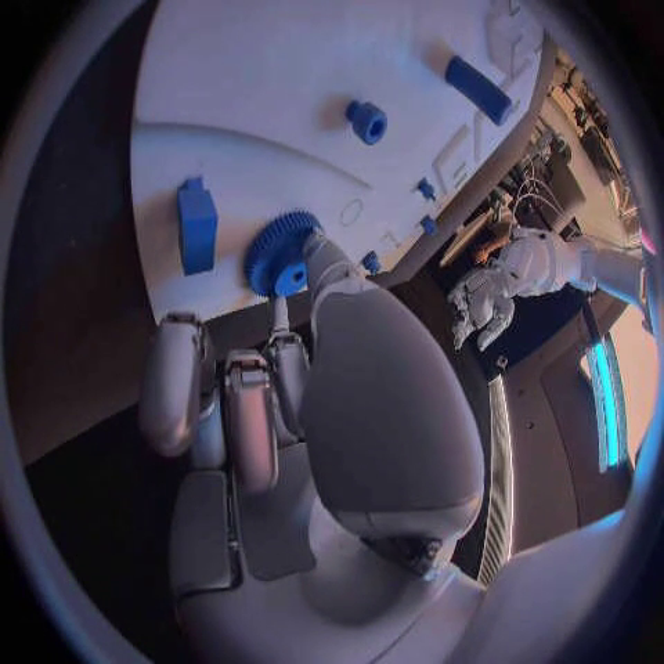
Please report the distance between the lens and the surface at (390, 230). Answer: around 215 mm
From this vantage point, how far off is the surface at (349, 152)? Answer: around 78 mm
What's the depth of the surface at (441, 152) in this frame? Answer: around 131 mm
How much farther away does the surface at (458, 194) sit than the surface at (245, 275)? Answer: around 136 mm
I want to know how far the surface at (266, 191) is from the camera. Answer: around 83 mm
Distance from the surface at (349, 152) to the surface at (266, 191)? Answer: around 46 mm
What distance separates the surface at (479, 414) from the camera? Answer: around 1418 mm
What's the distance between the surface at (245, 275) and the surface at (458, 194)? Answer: around 369 mm
